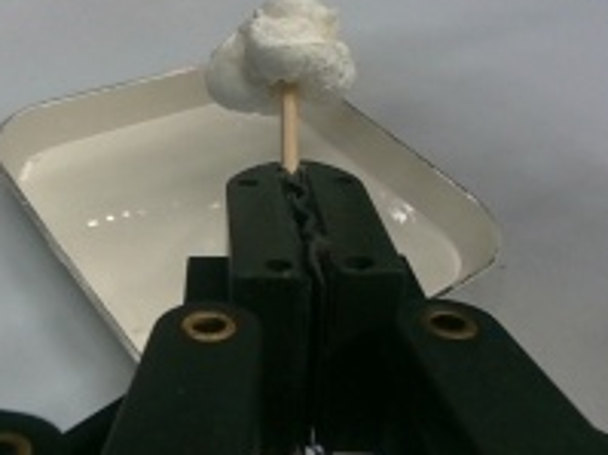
(1) Is the spot at (160, 160) less than 11 centimetres away from where the picture was taken? Write 1 for yes and 0 for no.
Solution: 0
(2) What's the depth of the spot at (578, 145) in this frame? (in cm) Answer in a sentence.
Solution: That's 35.2 centimetres.
(3) I want to know how far the spot at (29, 294) is from the camera. (in cm) Tell me briefly.
Solution: Approximately 20.6 centimetres.
(4) Compute the norm of the vector from the spot at (160, 160) to the spot at (578, 145). (in cm) Tell me briefly.
Solution: Just about 21.5 centimetres.
(5) Is the spot at (245, 389) further back in the scene than the spot at (401, 166)? Write 1 for yes and 0 for no.
Solution: 0
(6) Depth estimate for the spot at (398, 309), please. (in cm) Answer in a sentence.
Solution: I'd say 8.0 centimetres.
(7) Would you say the spot at (175, 273) sits under 9.9 centimetres away from the camera? Write 1 for yes and 0 for no.
Solution: 0
(8) What's the as-the-crow-flies distance from the spot at (29, 294) to the spot at (175, 273)? (in cm) Tell me briefly.
Solution: About 4.9 centimetres.
